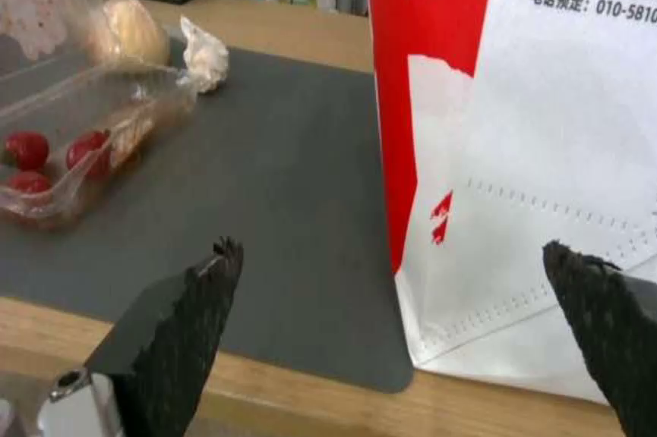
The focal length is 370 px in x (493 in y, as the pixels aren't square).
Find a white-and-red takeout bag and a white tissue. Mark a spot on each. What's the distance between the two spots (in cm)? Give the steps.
White-and-red takeout bag: pixel (553, 108), depth ≈ 15.8 cm
White tissue: pixel (206, 54), depth ≈ 43.2 cm
Difference across the image ≈ 29.6 cm
Depth difference = 43.2 − 15.8 = 27.4 cm
Distance = √(difference across the image² + depth difference²) = √(29.6² + 27.4²) = 40.3 cm
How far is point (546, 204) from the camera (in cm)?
17.3
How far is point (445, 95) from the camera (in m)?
0.17
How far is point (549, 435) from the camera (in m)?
0.21
